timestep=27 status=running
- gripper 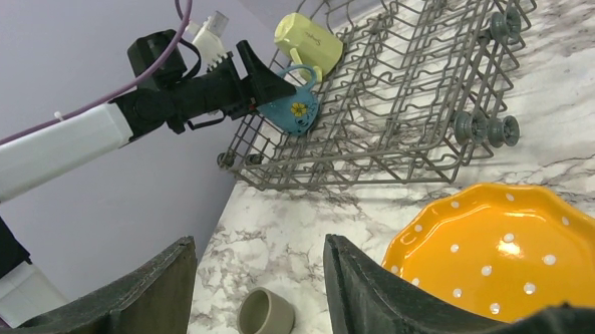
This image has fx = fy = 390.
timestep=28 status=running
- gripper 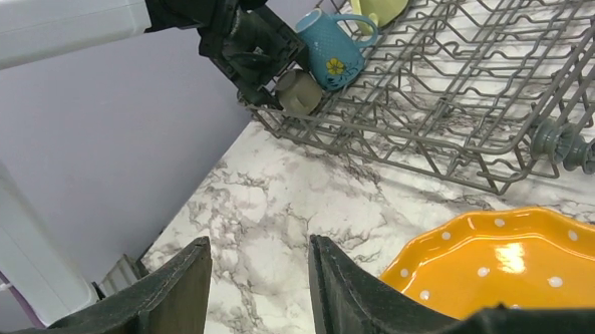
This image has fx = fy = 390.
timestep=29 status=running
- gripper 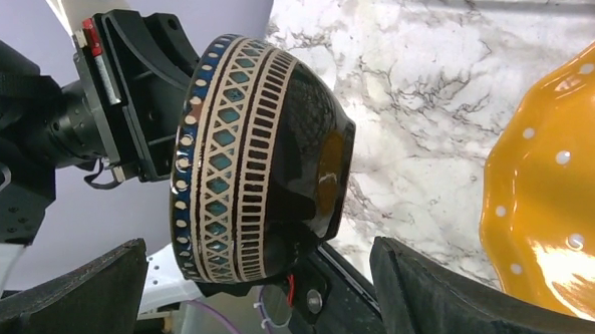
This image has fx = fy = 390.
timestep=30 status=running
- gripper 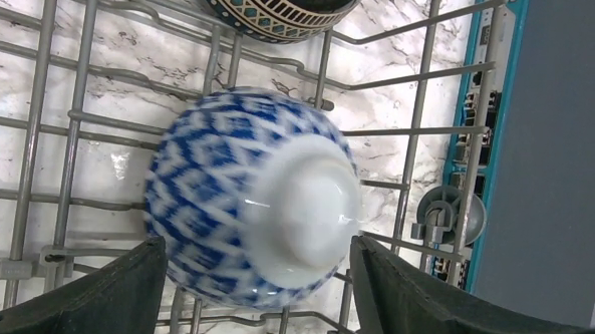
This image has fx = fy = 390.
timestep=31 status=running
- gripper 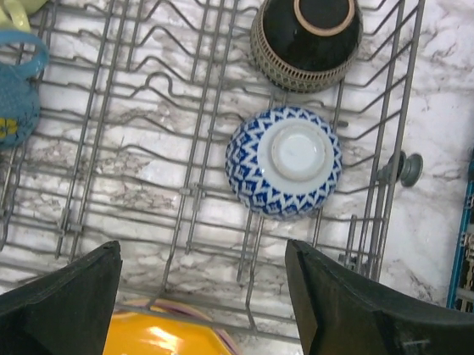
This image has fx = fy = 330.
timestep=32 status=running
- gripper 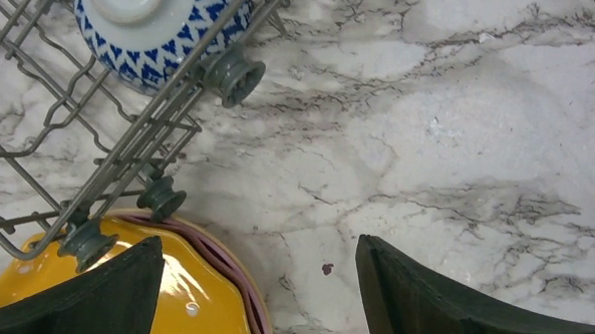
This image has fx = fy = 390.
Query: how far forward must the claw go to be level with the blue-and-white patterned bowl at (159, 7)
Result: 126 mm
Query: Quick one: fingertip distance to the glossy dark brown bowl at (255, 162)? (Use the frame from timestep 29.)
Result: 34 mm
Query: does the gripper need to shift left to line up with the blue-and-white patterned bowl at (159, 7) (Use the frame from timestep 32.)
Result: yes
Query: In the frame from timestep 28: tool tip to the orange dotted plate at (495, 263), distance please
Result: 225 mm
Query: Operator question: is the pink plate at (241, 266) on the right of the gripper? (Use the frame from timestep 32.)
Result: no
